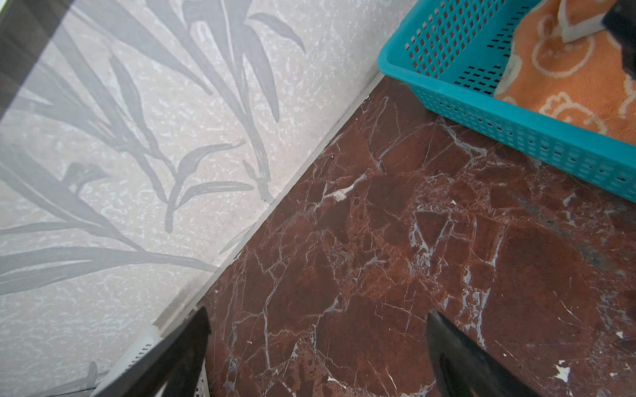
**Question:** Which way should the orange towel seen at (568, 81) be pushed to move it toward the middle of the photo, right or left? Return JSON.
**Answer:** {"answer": "left"}

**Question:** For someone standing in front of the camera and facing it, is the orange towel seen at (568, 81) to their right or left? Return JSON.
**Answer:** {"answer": "left"}

